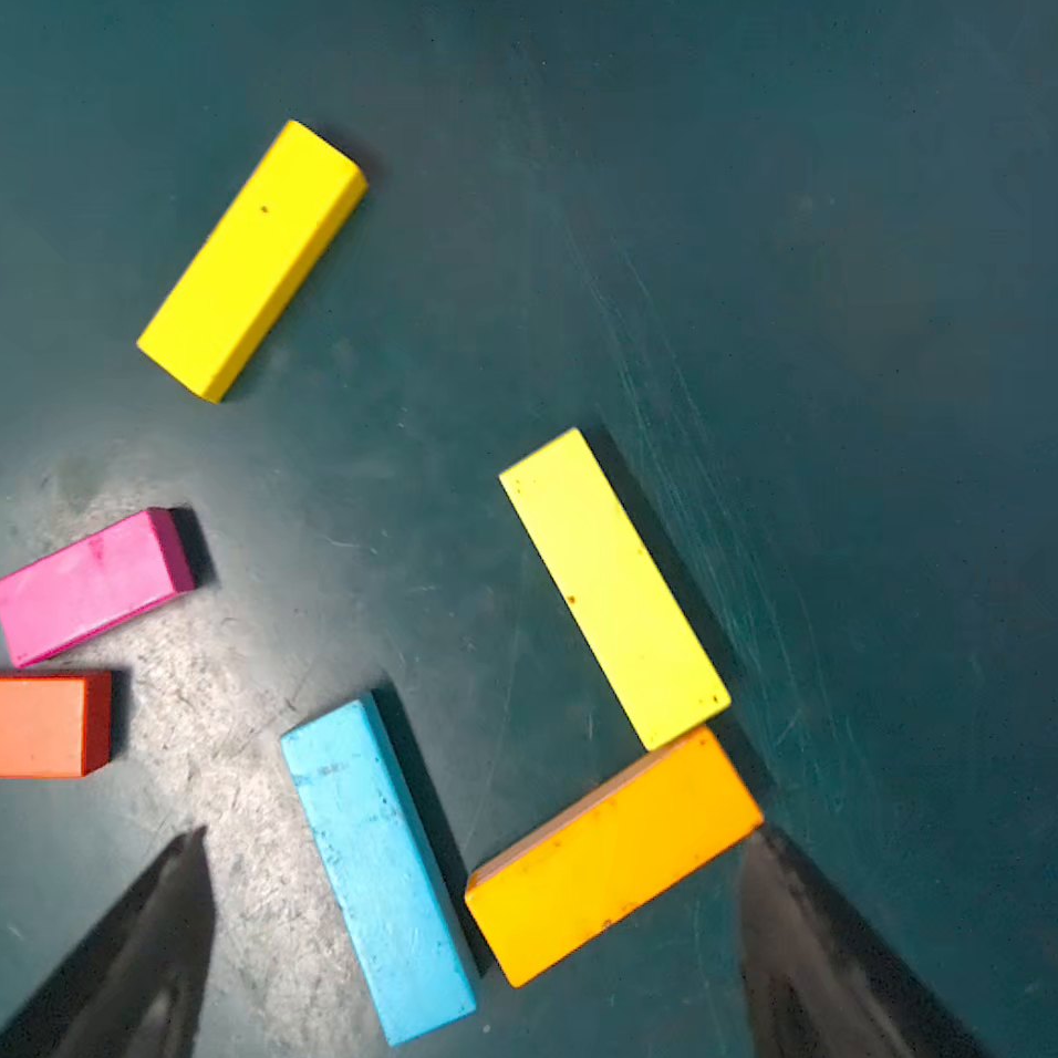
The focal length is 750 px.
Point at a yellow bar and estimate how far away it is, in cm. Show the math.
Location: (299, 195)
Opposite edges: (174, 376), (332, 148)
Size in pixels = √((332 − 174)² + (376 − 148)²) = 277 px
Actual size ≈ 9.1 cm
Depth = focal length × actual size / size in pixels = 750 × 9.1 / 277 = 24.6 cm
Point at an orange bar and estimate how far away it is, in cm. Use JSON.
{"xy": [27, 726], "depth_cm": 24.8}
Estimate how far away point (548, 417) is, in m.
0.251
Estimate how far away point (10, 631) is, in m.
0.251
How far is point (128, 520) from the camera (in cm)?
25.0
